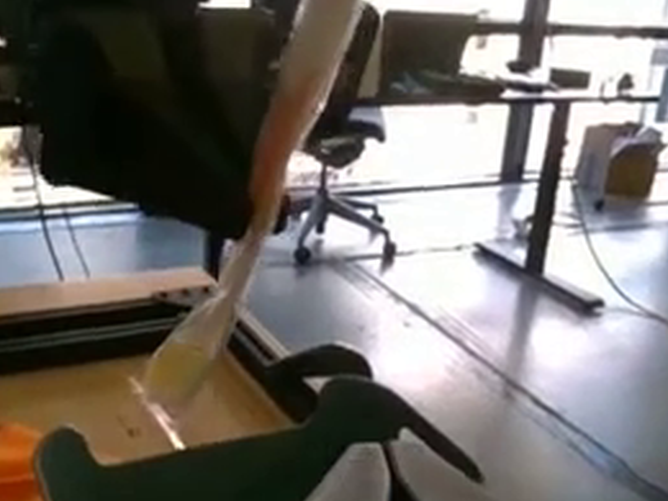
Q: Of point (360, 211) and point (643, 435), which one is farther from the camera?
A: point (360, 211)
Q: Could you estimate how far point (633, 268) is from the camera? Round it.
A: 3.6m
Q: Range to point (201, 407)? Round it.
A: 0.6m
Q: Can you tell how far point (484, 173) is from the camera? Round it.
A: 4.5m
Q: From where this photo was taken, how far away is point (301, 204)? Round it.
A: 3.7m
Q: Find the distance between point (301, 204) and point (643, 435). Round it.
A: 1.9m
